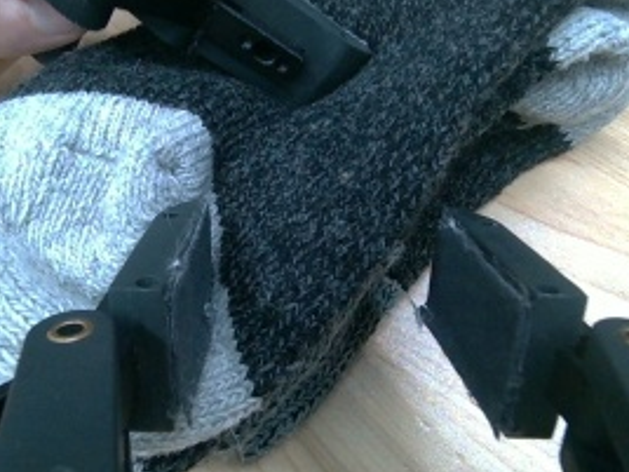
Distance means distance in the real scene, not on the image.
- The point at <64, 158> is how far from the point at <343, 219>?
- roughly 6.6 cm
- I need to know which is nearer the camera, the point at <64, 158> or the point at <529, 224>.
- the point at <64, 158>
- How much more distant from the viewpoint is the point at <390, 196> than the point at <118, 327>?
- roughly 4.7 cm
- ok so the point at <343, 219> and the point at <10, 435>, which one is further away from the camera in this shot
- the point at <343, 219>
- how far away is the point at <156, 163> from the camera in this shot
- roughly 12.0 cm
